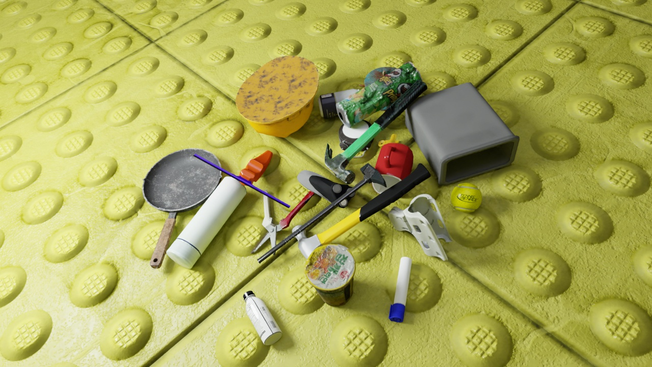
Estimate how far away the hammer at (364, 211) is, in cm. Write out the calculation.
Opposite edges: (300, 251), (426, 169)
Real size across the line of sight ≈ 32.2 cm
Size in pixels = √((426 − 300)² + (251 − 169)²) = 150 px
Focal length ≈ 470 px
Depth = focal length × real size ÷ size in pixels = 470 × 32.2 ÷ 150 = 100.9 cm
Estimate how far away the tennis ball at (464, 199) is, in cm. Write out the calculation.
Opposite edges: (450, 197), (482, 197)
Real size across the line of sight ≈ 6.9 cm
Size in pixels = 482 − 450 = 32 px
Depth = focal length × real size ÷ size in pixels = 470 × 6.9 ÷ 32 = 101.3 cm
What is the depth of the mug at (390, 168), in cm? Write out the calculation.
Opposite edges: (388, 143), (388, 188)
Real size across the line of sight ≈ 10.4 cm
Size in pixels = 188 − 143 = 45 px
Depth = focal length × real size ÷ size in pixels = 470 × 10.4 ÷ 45 = 108.6 cm
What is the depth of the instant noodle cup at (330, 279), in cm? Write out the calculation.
Opposite edges: (330, 244), (330, 305)
Real size across the line of sight ≈ 12.2 cm
Size in pixels = 305 − 244 = 61 px
Depth = focal length × real size ÷ size in pixels = 470 × 12.2 ÷ 61 = 94.0 cm
